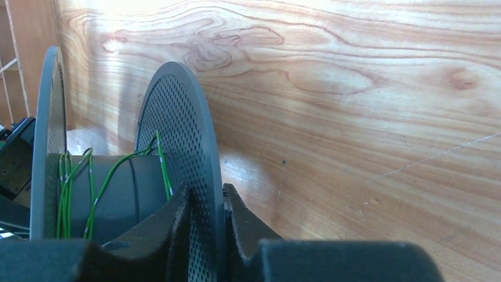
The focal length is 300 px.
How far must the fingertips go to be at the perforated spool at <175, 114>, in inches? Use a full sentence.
Distance from the claw tips to the perforated spool at <175, 114> is estimated at 1.9 inches.
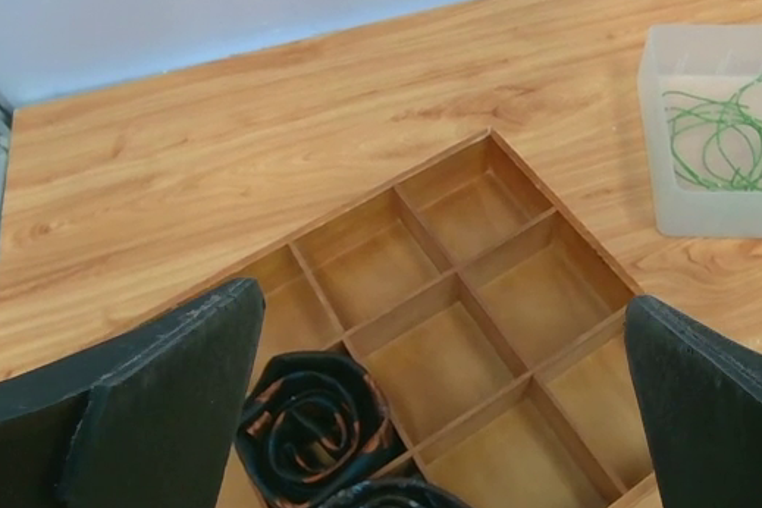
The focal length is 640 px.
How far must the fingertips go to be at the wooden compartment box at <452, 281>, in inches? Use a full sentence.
Distance from the claw tips to the wooden compartment box at <452, 281> is estimated at 11.1 inches.
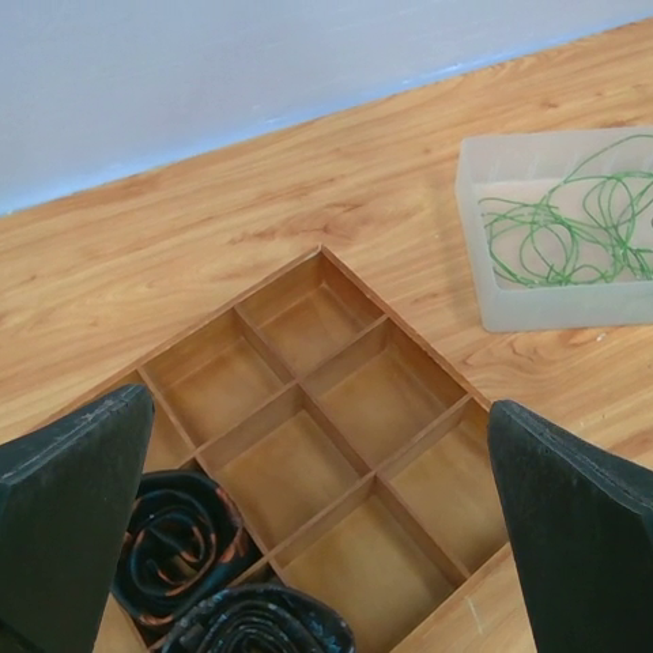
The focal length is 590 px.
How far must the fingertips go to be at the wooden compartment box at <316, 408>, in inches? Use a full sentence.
Distance from the claw tips to the wooden compartment box at <316, 408> is estimated at 10.8 inches.
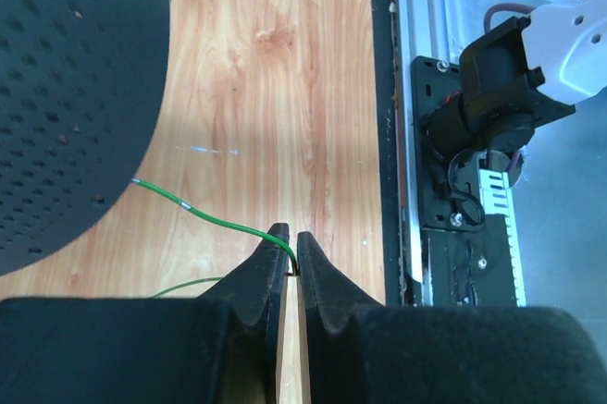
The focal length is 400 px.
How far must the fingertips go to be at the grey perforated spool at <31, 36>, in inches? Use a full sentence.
Distance from the claw tips to the grey perforated spool at <31, 36> is estimated at 4.2 inches.
